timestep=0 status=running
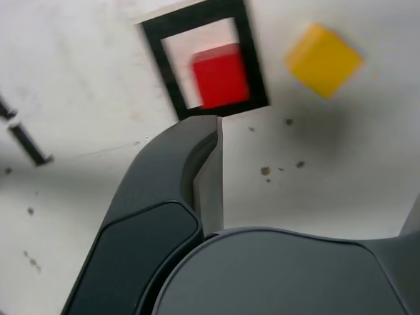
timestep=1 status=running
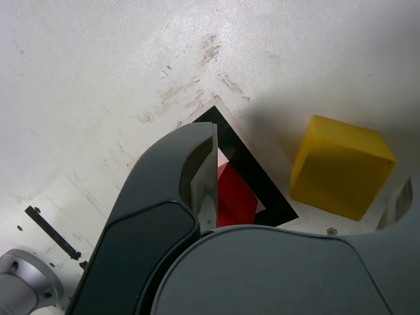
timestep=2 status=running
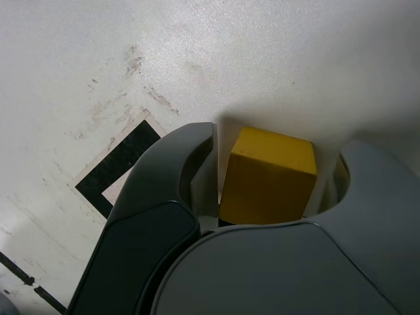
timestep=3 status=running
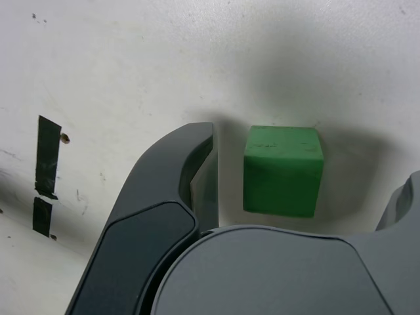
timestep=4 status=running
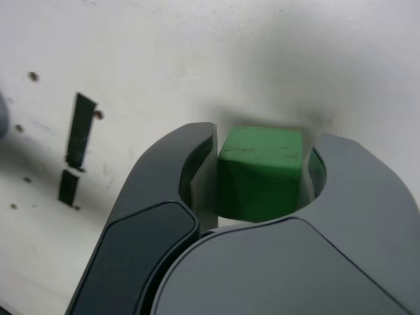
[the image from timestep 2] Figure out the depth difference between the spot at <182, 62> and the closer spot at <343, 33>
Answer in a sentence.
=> The spot at <182, 62> is farther by 26 mm.
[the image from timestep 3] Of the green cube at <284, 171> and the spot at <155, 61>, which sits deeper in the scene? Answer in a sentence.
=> The spot at <155, 61>, it's more distant.
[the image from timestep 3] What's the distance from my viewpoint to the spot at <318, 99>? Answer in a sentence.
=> It's 149 mm away.
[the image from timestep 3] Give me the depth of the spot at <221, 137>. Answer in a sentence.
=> I'd estimate 176 mm.
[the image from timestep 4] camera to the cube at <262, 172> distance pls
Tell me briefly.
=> 112 mm or so.
